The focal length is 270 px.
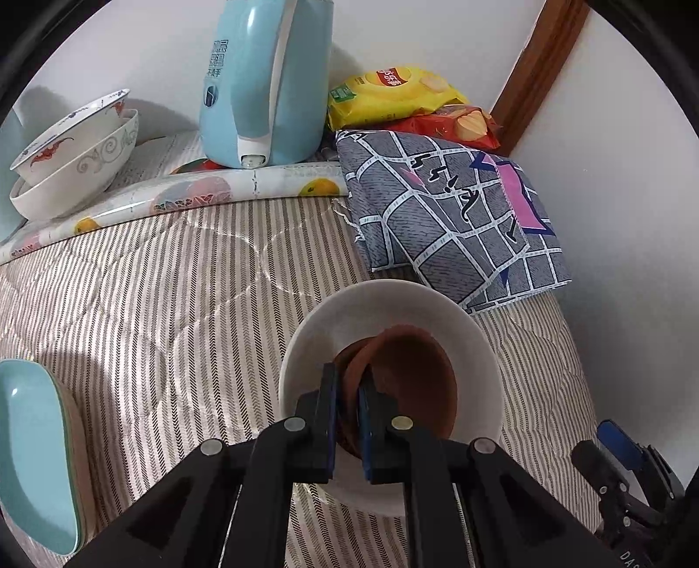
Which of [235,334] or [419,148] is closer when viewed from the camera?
[235,334]

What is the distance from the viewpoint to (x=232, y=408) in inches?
5.83

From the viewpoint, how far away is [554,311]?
26.6 centimetres

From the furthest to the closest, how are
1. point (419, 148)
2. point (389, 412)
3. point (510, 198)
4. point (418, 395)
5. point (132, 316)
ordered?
1. point (510, 198)
2. point (419, 148)
3. point (132, 316)
4. point (418, 395)
5. point (389, 412)

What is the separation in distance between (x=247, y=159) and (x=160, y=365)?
0.194 metres

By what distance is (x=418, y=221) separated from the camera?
0.177 metres

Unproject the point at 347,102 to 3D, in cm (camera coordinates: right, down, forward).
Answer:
(0.3, -23.4, 24.7)

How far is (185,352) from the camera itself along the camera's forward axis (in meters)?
0.156

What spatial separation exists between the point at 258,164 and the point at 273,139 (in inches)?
1.14

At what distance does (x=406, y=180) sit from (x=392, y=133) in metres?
0.067

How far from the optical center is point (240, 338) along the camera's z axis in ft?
0.562

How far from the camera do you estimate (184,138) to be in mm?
269

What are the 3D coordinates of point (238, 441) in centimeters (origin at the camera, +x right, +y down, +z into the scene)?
(-6.5, 8.5, 14.0)

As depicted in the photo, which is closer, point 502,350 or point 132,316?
point 132,316

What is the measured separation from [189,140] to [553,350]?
528 millimetres

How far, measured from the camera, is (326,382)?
0.323ft

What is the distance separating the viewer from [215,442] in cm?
6.6

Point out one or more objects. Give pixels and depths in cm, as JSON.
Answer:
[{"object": "small brown bowl", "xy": [415, 375], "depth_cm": 13.1}, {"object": "larger white bowl", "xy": [476, 345], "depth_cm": 14.4}, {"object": "pale blue kettle", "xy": [262, 83], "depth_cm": 12.8}]
